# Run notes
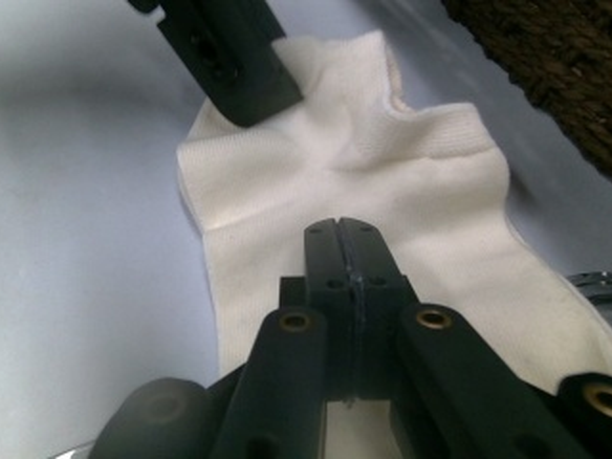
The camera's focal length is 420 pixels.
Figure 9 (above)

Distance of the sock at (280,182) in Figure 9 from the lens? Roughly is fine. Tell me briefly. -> Roughly 11cm.
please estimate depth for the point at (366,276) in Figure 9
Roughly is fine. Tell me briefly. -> It's roughly 7cm from the lens.
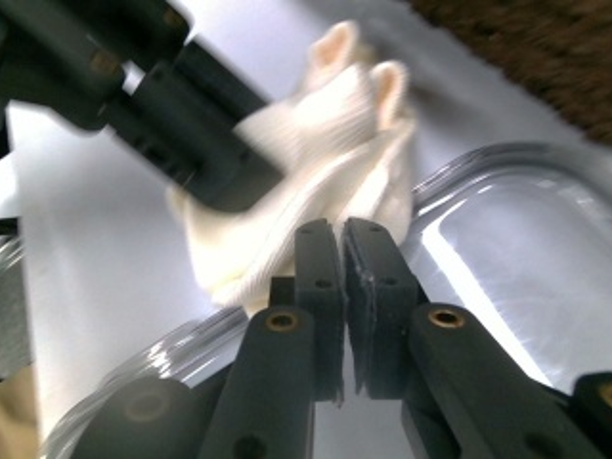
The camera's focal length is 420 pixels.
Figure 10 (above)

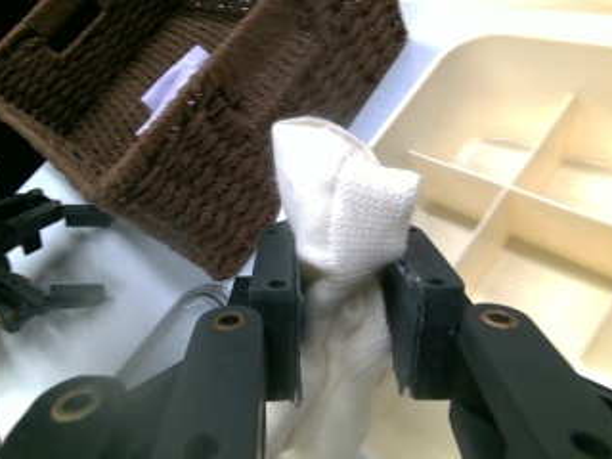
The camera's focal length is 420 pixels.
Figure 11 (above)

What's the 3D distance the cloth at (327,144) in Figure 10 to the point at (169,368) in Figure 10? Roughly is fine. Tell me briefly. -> Around 9cm.
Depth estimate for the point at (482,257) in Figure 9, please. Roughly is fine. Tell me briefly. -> About 10cm from the camera.
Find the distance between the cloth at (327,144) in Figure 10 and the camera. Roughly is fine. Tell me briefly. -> I'd say 10cm.
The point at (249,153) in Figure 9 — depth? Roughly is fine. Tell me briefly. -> Maybe 11cm.
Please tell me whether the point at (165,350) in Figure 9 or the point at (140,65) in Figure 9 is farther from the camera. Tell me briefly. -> It would be the point at (140,65) in Figure 9.
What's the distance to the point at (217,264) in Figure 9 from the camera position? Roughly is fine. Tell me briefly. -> Somewhere near 10cm.
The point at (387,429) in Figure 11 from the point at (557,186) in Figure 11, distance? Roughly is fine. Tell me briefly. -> approx 16cm
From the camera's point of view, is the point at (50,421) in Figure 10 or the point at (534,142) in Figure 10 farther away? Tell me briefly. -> The point at (50,421) in Figure 10 is the more distant one.
